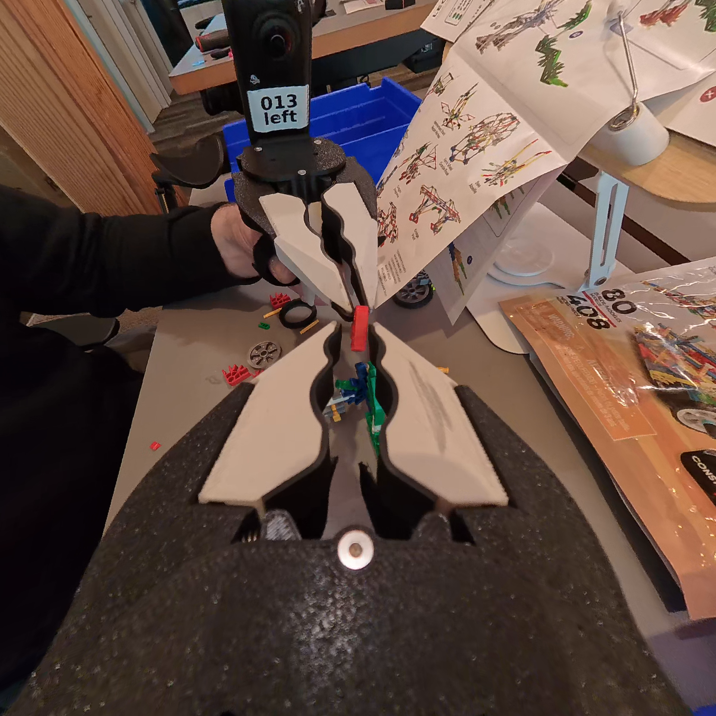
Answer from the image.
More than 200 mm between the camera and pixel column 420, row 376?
no
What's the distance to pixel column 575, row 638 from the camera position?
Pixel column 575, row 638 lies at roughly 42 mm from the camera.
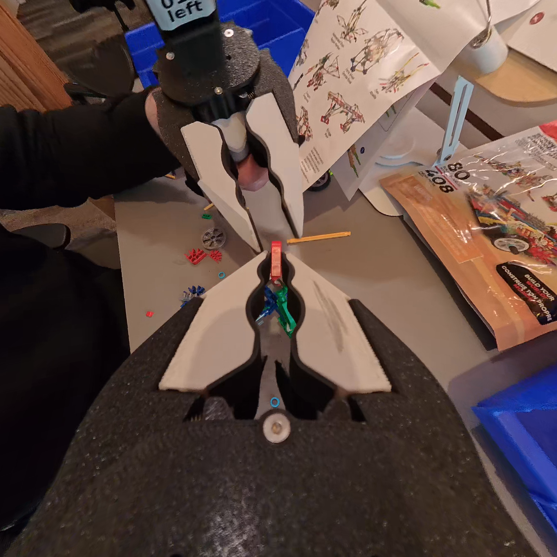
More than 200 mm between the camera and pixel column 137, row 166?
yes
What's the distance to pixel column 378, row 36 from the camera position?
Pixel column 378, row 36 lies at roughly 208 mm from the camera.
